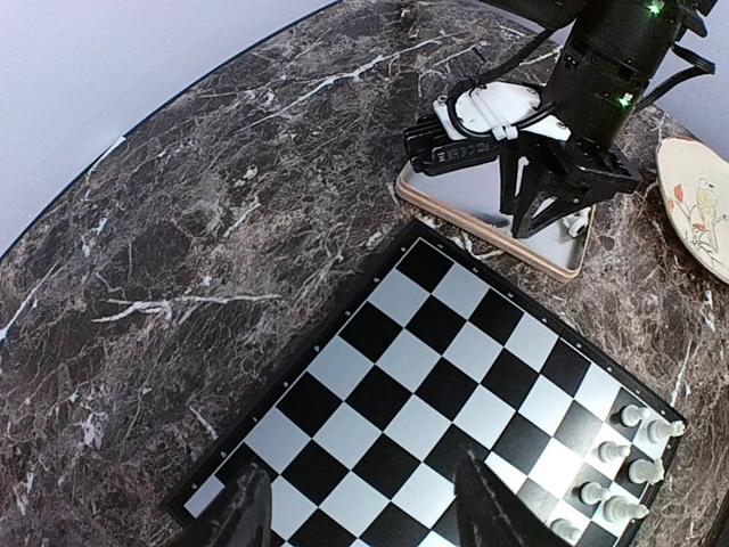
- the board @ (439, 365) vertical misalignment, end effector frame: Down by 6.8 cm.
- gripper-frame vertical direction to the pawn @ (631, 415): Down.
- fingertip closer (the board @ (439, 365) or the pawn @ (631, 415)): The board.
